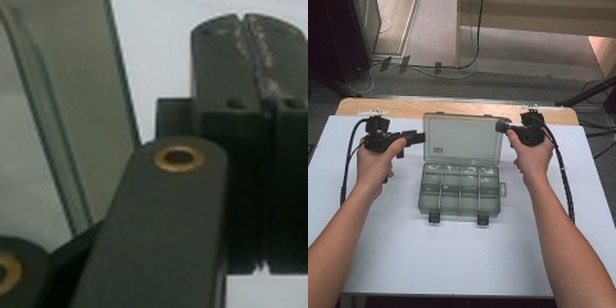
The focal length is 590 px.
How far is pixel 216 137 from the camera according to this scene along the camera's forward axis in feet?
0.274

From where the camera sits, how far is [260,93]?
87 millimetres

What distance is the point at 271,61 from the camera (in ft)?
0.314

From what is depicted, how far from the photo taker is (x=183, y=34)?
0.859ft

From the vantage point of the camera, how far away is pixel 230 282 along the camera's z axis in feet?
0.650

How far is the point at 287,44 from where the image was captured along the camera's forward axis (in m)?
0.101

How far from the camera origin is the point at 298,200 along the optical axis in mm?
84

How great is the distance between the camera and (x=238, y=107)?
0.280 feet

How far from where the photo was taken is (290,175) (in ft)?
0.272
